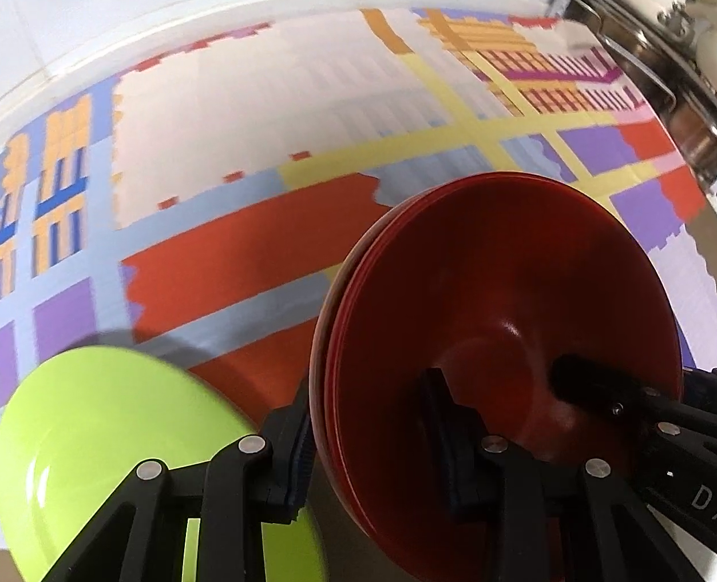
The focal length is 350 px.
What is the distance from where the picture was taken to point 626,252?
97 mm

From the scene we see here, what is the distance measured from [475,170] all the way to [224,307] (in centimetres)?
20.3

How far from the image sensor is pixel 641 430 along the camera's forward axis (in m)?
0.070

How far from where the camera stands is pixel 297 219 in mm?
215

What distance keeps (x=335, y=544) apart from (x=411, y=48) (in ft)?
1.398

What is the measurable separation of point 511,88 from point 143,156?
0.357 meters

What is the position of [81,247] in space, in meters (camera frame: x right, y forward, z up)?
(-0.198, 0.192, 0.030)

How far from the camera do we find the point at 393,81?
0.279 m

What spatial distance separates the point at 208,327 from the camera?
0.605 ft

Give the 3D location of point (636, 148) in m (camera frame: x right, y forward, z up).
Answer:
(0.343, 0.308, 0.178)

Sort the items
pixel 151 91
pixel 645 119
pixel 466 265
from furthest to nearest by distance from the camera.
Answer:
pixel 645 119
pixel 151 91
pixel 466 265

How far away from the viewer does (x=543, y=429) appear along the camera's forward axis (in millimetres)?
125

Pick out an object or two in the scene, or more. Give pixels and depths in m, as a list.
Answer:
- patterned mat (262, 142): 0.236 m
- lime green plate (108, 433): 0.144 m

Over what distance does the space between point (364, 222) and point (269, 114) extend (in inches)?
4.93

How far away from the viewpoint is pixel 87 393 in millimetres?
144

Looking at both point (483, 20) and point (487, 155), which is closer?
point (487, 155)

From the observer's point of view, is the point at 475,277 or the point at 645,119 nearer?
the point at 475,277

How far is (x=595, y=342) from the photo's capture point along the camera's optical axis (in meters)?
0.117
